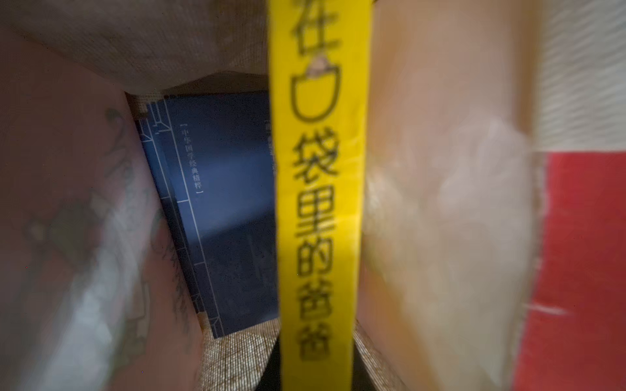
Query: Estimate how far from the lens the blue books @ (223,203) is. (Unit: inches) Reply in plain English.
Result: The blue books @ (223,203) sits 8.2 in from the camera.
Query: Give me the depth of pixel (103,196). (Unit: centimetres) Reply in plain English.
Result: The distance from the camera to pixel (103,196) is 12.6 cm.
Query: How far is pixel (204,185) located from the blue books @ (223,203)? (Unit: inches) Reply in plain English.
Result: A string stretched from pixel (204,185) to the blue books @ (223,203) would measure 0.9 in.
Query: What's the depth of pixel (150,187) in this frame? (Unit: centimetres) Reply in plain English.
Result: Measured from the camera, pixel (150,187) is 18.1 cm away.
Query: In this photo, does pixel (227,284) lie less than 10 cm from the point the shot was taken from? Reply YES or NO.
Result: NO
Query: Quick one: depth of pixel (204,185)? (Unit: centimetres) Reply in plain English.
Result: Along the camera's viewing axis, pixel (204,185) is 20.0 cm out.
